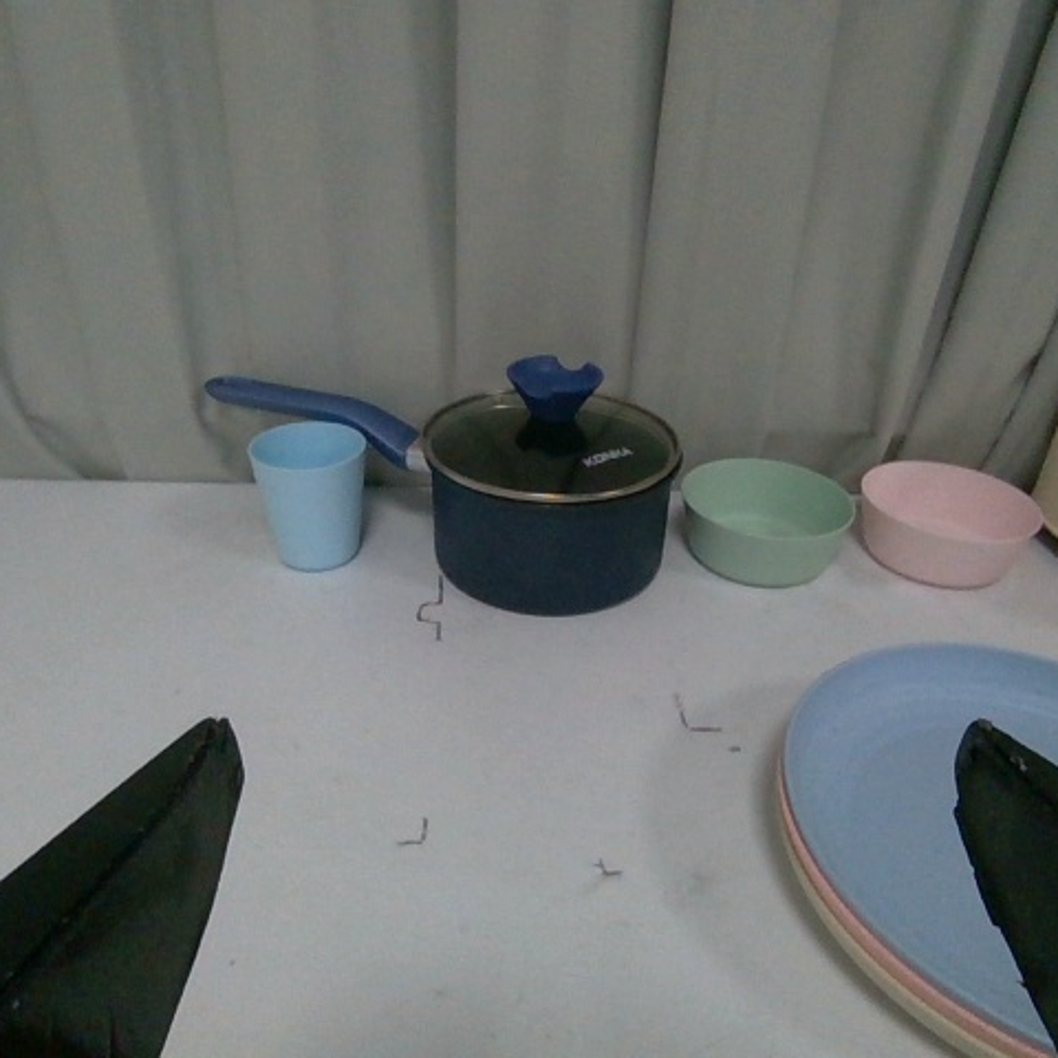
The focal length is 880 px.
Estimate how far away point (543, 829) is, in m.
0.415
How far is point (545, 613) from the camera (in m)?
0.565
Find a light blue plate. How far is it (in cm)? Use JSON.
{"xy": [880, 726], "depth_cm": 45.7}
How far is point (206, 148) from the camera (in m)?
0.553
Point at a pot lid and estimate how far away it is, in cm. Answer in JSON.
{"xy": [523, 441], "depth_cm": 56.5}
